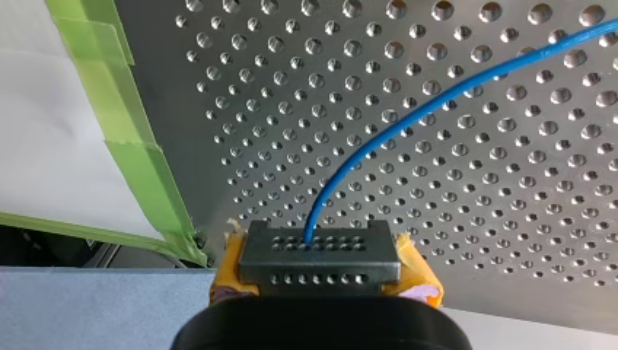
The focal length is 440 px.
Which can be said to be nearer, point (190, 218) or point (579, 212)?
point (579, 212)

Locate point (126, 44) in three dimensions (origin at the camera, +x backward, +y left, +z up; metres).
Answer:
(-0.253, 0.106, 0.082)

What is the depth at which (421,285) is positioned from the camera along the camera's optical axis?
10.4cm

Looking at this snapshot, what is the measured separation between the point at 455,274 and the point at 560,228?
0.088 meters

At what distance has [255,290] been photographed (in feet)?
0.347

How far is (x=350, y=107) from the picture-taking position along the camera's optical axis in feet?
0.811

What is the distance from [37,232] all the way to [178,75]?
30.93 inches

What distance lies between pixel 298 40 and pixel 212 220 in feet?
0.629

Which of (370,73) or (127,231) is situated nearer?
(370,73)

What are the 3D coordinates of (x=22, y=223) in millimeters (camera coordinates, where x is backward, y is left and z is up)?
(-463, 303, -38)

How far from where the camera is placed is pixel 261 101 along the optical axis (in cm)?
25.9

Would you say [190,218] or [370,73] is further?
[190,218]

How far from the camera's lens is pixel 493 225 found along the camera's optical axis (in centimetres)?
29.0

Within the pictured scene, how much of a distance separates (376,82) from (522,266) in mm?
182

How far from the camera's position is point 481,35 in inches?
7.90

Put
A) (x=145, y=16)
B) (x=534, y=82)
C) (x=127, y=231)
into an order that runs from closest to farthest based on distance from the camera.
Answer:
(x=534, y=82) → (x=145, y=16) → (x=127, y=231)

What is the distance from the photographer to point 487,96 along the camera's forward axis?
0.222 meters

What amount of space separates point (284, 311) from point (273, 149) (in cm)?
21.3

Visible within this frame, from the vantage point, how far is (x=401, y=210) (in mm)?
301

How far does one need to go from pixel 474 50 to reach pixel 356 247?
14.4 cm

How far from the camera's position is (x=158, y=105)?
283 mm

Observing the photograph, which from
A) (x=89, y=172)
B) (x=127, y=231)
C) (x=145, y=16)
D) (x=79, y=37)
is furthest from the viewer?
(x=127, y=231)

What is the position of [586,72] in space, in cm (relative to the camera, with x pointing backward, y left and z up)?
(-20.1, -12.6, 5.3)
